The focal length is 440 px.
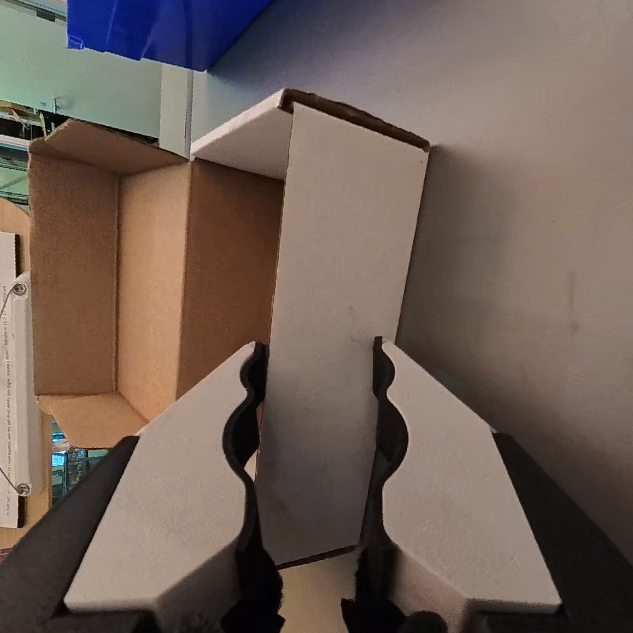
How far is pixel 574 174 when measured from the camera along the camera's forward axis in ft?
0.362

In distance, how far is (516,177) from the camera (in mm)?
125

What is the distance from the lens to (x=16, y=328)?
39.4 centimetres

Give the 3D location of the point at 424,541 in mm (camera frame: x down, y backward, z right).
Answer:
(37, -66, 17)

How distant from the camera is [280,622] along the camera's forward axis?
222 millimetres

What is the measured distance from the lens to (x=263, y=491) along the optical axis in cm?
13.4

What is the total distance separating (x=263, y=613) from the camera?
21.4cm

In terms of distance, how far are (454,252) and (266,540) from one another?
111 mm

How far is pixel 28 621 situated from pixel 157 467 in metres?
0.031

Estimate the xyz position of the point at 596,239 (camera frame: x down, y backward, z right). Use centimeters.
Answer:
(-1.6, -10.3, 6.4)

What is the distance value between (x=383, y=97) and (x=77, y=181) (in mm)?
202

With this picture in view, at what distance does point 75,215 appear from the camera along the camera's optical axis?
0.290m

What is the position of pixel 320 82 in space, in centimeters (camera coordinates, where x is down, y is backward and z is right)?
(-10.7, -22.9, 0.2)

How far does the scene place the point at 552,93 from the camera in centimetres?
11.9

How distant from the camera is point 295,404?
0.448 ft
